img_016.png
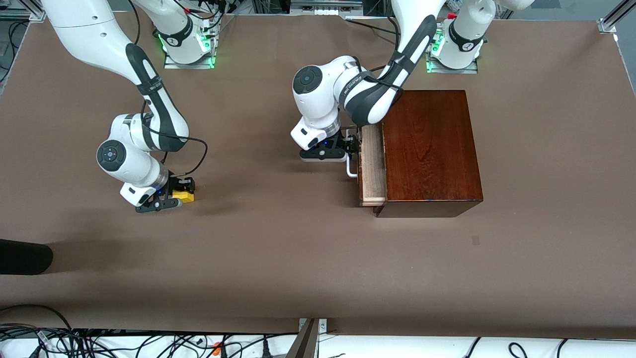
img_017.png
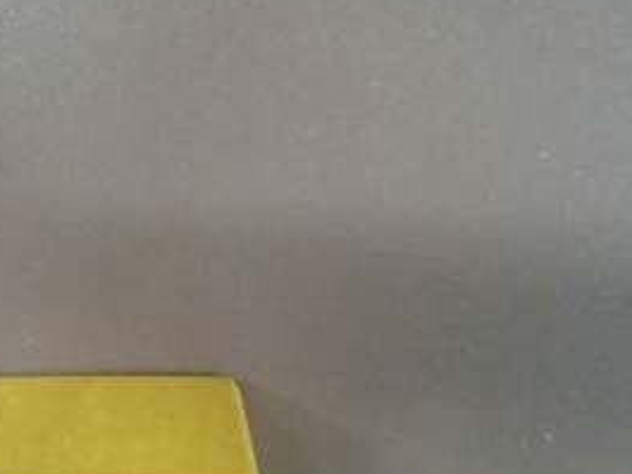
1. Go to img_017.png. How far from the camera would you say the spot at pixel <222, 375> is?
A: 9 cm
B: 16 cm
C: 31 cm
B
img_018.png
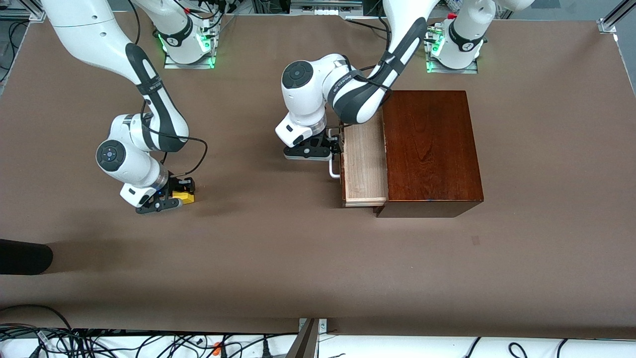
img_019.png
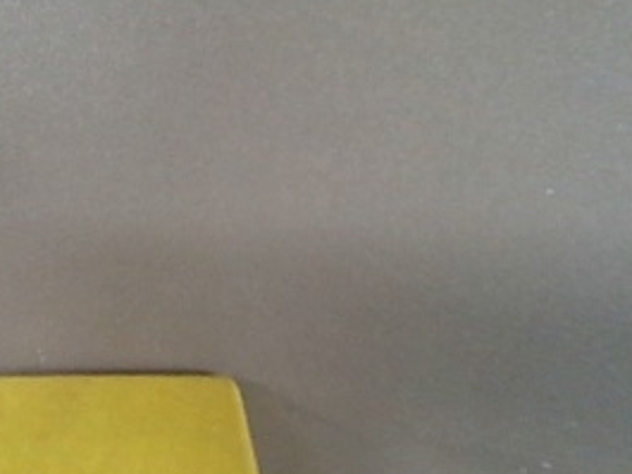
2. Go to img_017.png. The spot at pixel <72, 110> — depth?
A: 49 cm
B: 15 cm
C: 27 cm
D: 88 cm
B
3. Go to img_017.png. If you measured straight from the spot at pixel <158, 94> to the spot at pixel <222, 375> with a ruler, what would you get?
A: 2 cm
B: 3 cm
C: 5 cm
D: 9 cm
C
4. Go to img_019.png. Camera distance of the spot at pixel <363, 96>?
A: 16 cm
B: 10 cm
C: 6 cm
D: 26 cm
A
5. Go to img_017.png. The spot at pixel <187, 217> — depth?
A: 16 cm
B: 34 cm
A
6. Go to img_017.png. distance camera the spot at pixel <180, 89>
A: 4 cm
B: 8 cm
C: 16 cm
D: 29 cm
C
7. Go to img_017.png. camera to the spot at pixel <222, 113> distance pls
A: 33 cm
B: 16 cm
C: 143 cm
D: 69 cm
B
